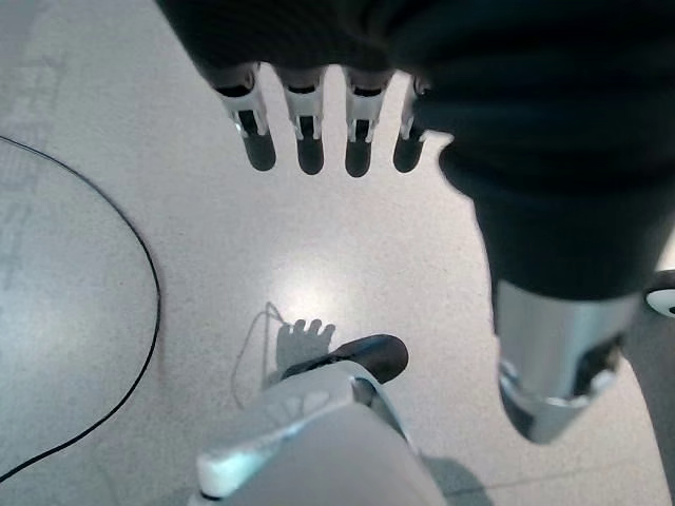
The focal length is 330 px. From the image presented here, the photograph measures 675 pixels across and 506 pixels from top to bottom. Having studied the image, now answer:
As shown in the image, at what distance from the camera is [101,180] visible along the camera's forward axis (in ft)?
1.854

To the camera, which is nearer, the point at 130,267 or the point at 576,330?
the point at 576,330

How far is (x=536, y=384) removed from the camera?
0.094 m

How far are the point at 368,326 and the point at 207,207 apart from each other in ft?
1.119

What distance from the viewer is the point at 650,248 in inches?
2.52

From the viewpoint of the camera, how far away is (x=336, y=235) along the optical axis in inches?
22.54

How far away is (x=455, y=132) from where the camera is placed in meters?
0.067

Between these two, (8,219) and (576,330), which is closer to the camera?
(576,330)

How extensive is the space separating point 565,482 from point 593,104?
61.1cm

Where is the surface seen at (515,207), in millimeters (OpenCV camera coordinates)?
(34, -13, 66)

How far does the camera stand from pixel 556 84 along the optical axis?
5.2cm

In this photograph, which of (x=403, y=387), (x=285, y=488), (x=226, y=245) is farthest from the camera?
(x=226, y=245)

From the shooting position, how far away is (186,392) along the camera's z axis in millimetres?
477

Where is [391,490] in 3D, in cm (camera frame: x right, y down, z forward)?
(2.3, 10.9, 16.5)

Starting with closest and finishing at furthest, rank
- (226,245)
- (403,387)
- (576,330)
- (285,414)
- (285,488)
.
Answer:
1. (576,330)
2. (285,488)
3. (285,414)
4. (403,387)
5. (226,245)

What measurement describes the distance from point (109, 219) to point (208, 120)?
0.250 m

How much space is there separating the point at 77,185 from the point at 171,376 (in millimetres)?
370

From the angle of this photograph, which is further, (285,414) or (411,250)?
(411,250)

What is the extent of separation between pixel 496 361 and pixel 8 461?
2.324 feet

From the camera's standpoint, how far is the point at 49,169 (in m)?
0.565

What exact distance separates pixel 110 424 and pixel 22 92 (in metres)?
0.632

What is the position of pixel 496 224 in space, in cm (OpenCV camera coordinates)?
(3.3, -1.0, 7.2)

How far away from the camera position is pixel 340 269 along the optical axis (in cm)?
55.4
